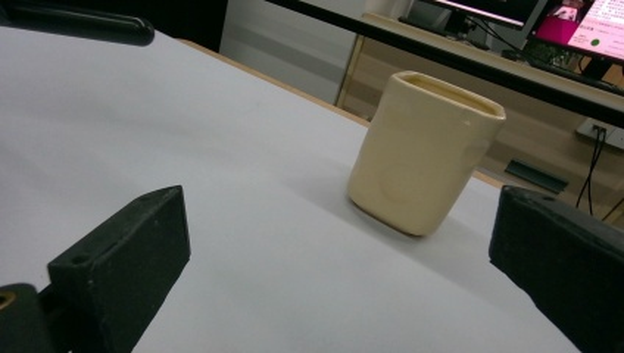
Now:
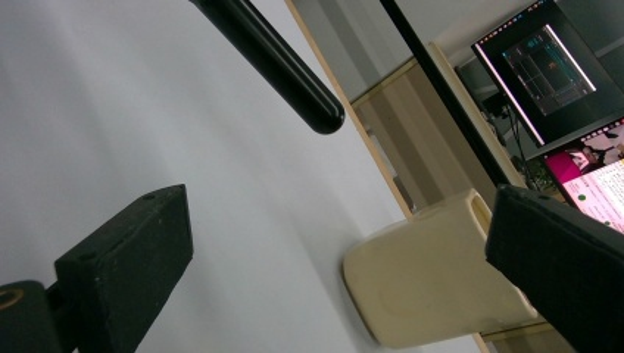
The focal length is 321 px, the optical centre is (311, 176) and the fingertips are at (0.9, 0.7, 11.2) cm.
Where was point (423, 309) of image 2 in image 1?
[421, 180]
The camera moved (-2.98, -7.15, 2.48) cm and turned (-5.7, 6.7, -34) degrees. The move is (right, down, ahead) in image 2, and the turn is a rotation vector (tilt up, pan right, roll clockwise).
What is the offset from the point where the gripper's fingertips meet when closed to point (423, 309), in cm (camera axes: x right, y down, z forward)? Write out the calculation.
Match in image 1: (421, 180)
Lens distortion: small
Corrected for the turn = (421, 180) rotated by (5.7, -6.7, 34) degrees = (371, 198)
Parallax in y = 198 − 309 = -111 px
Pixels from centre = 198 − 176 = 22 px
Depth = (focal length × move down − pixels from centre × move ahead) / parallax = (321 × (-7.15) − 22 × 2.48) / (-111) = (-2295.15 − 54.56) / (-111) = -2349.71 / (-111) = 21.2 cm
Right of the camera = (x − centre x) × depth / focal length = (423 − 311) × 21.2 / 321 = 7.4 cm
Down from the camera = (y − centre y) × depth / focal length = (309 − 176) × 21.2 / 321 = 8.8 cm
From the fingertips = (right, down, depth) − fingertips = (7.4, 8.8, 21.2) − (0.9, 0.7, 11.2) = (6.5, 8.1, 10.0) cm
Is that point where the fingertips would close? no
